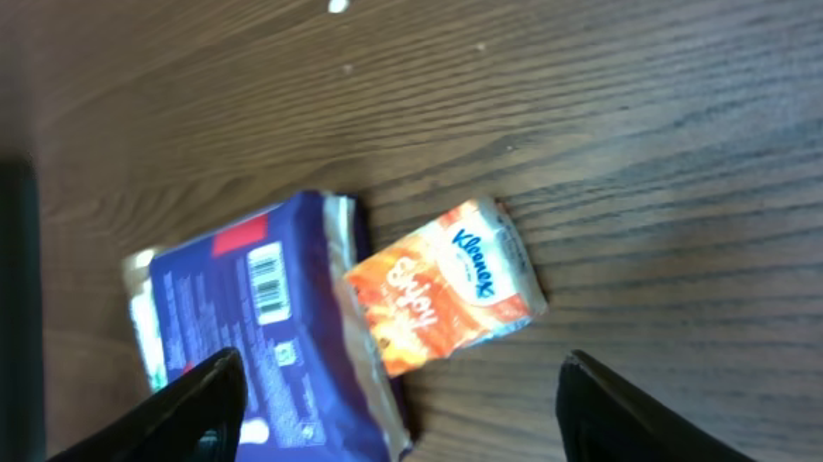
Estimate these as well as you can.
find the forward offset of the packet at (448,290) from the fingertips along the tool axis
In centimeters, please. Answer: 8.4 cm
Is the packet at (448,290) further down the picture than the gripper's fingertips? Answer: no
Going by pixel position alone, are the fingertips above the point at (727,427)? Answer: yes
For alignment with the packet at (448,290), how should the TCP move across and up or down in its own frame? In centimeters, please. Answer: 2.0 cm to the right / 3.8 cm down
